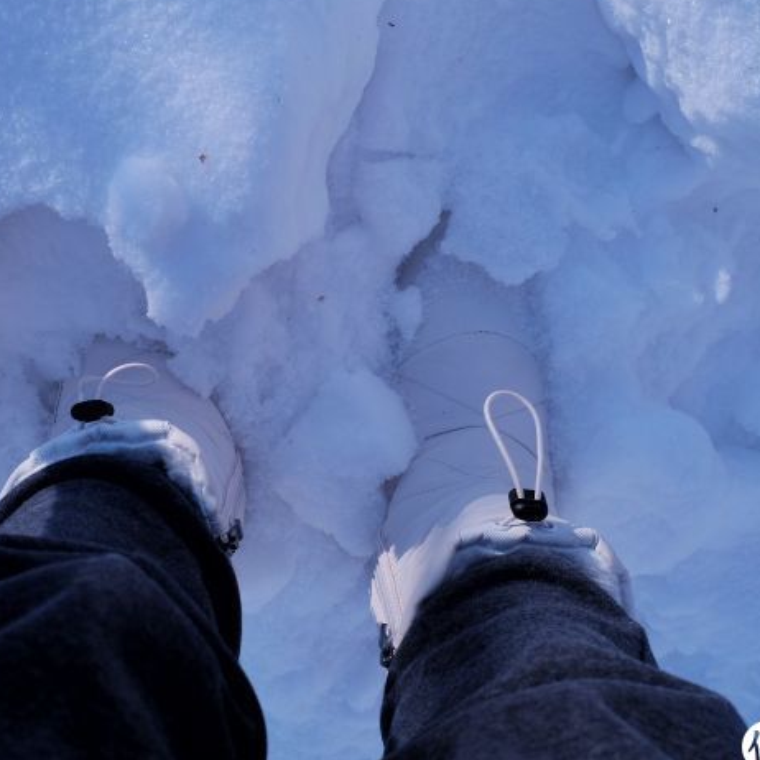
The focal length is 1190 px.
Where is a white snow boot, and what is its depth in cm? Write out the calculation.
Location: (471, 463)
Opposite edges: (385, 663), (481, 275)
Apparent size = √((481 - 385)² + (663 - 275)²) = 400 px
Actual size ≈ 24.1 cm
Distance = focal length × actual size / apparent size = 1190 × 24.1 / 400 = 71.7 cm
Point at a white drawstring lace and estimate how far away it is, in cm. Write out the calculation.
Location: (505, 449)
Opposite edges: (497, 389), (538, 497)
Apparent size = √((538 - 497)² + (497 - 389)²) = 116 px
Actual size ≈ 6.6 cm
Distance = focal length × actual size / apparent size = 1190 × 6.6 / 116 = 67.7 cm
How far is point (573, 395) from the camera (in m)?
0.74
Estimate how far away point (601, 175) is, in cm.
71.3
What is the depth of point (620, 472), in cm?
71.4
